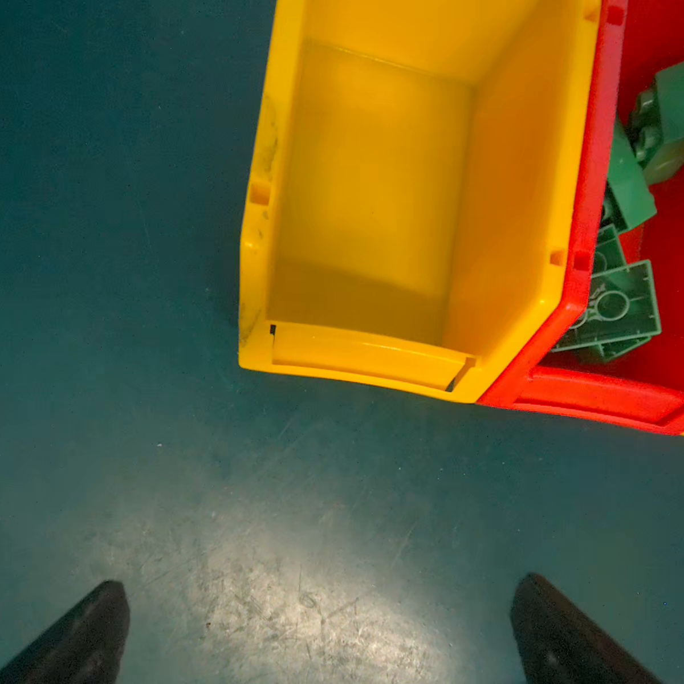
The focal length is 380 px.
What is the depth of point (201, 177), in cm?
20.7
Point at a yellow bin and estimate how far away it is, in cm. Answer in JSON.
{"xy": [409, 207], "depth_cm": 21.9}
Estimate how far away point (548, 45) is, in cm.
15.9
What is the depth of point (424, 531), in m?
0.226
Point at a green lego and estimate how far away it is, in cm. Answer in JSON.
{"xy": [675, 117], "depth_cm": 18.2}
